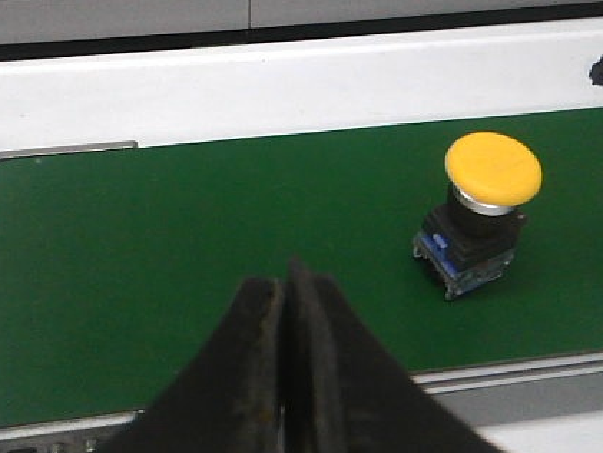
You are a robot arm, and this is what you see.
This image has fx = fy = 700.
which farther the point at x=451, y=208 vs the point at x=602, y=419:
the point at x=602, y=419
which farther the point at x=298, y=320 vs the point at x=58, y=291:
the point at x=58, y=291
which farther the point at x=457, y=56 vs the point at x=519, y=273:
the point at x=457, y=56
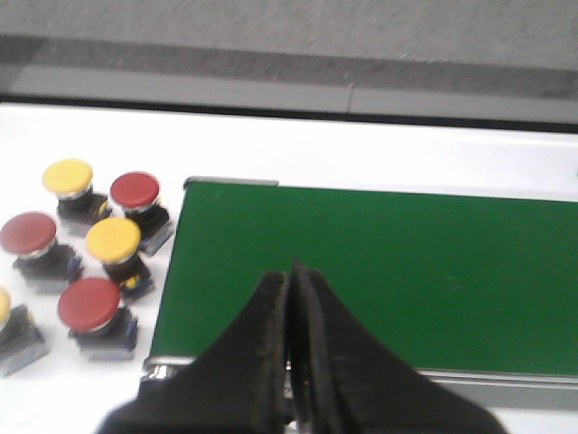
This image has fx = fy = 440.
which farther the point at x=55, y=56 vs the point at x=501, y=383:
the point at x=55, y=56
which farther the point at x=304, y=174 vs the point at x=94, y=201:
the point at x=304, y=174
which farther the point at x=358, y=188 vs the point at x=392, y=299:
the point at x=358, y=188
